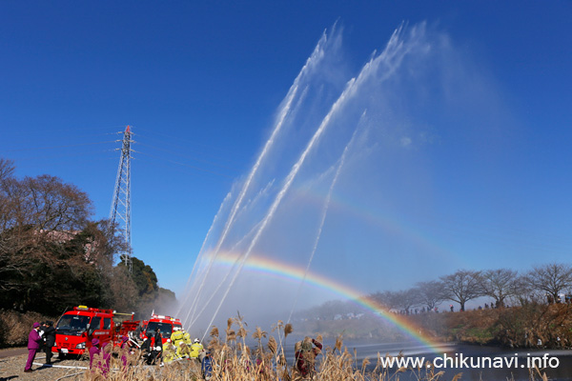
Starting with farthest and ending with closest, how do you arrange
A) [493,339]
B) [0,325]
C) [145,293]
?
1. [145,293]
2. [493,339]
3. [0,325]

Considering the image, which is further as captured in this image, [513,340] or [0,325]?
[513,340]

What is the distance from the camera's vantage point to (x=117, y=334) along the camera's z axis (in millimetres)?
22078

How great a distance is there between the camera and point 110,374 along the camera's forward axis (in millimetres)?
6109

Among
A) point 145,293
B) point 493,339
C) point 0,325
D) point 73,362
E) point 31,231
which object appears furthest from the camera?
point 145,293

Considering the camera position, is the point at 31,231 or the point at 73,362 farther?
the point at 31,231

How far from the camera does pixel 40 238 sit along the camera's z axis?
3241 centimetres

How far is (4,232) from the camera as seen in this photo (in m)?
28.5

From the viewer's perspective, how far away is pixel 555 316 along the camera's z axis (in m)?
34.2

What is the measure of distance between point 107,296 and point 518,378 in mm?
41067

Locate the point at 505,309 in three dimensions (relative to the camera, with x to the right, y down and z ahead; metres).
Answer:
(22.53, 12.17, 41.22)

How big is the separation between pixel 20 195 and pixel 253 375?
3806cm

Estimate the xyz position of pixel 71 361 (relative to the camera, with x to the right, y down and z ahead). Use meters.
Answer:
(-10.23, 8.14, 19.12)

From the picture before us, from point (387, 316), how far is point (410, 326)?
3352 mm

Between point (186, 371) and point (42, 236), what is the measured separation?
3277 centimetres

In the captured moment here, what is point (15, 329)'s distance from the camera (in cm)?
2748

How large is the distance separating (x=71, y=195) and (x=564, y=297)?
5161 cm

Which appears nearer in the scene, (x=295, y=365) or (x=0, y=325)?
(x=295, y=365)

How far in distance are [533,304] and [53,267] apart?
41.6m

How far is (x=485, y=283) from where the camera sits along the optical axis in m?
57.6

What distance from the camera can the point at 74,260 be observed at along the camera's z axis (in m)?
36.2

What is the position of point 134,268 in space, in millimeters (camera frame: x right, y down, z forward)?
(-26729, 13744, 71125)

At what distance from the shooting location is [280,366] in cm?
521
